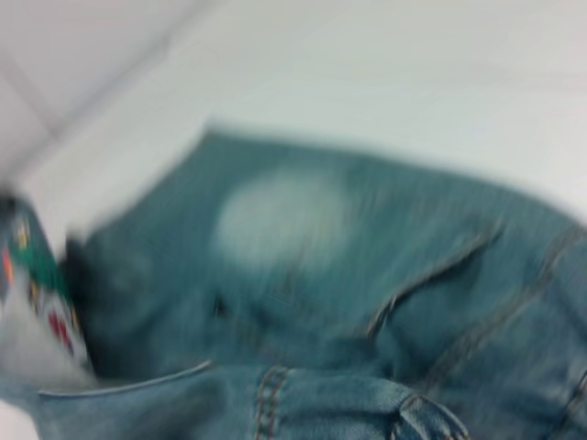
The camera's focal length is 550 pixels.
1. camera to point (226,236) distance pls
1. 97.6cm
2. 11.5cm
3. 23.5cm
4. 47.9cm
4
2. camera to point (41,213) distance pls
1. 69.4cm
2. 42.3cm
1
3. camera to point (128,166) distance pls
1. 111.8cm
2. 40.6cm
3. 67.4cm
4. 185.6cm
3
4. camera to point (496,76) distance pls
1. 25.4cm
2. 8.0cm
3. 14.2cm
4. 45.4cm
4
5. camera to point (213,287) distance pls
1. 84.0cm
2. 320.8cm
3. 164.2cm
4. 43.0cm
4
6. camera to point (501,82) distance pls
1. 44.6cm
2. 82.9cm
1
